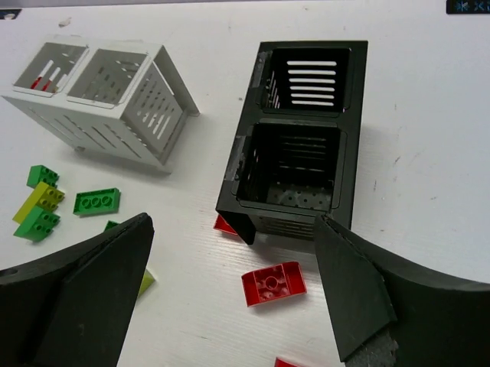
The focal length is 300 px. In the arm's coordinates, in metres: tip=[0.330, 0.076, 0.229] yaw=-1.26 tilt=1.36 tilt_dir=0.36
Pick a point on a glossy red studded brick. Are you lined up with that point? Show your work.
Glossy red studded brick: at (276, 282)
Where the gripper would land if it went straight down: (275, 281)
Gap right in the picture: about 0.002 m
Gap up in the picture: about -0.002 m
Picture right, in the arm's axes = (cos(yaw), sin(yaw)) = (cos(-1.26), sin(-1.26)) = (0.306, -0.952)
Picture up, in the arm's axes = (-sin(yaw), cos(yaw)) = (0.952, 0.306)
Move = gap right * picture right + gap up * picture up = 0.002 * (0.306, -0.952) + (-0.002) * (0.952, 0.306) = (-0.001, -0.003) m
Goal = tip + move = (0.330, 0.076) + (-0.001, -0.003) = (0.329, 0.073) m
Length of the move = sqrt((-0.001)^2 + (-0.003)^2) = 0.003 m
Lined up (within 0.02 m)? 0.003 < 0.02, so yes
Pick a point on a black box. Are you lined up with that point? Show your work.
Black box: at (292, 167)
Where the gripper would land if it went straight down: (275, 281)
Gap right in the picture: about 0.025 m
Gap up in the picture: about 0.121 m
Picture right, in the arm's axes = (cos(yaw), sin(yaw)) = (cos(-1.26), sin(-1.26)) = (0.306, -0.952)
Picture up, in the arm's axes = (-sin(yaw), cos(yaw)) = (0.952, 0.306)
Move = gap right * picture right + gap up * picture up = 0.025 * (0.306, -0.952) + 0.121 * (0.952, 0.306) = (0.123, 0.013) m
Goal = tip + move = (0.330, 0.076) + (0.123, 0.013) = (0.453, 0.089) m
Length of the move = sqrt(0.123^2 + 0.013^2) = 0.124 m
Lined up (within 0.02 m)? 0.124 >= 0.02, so no
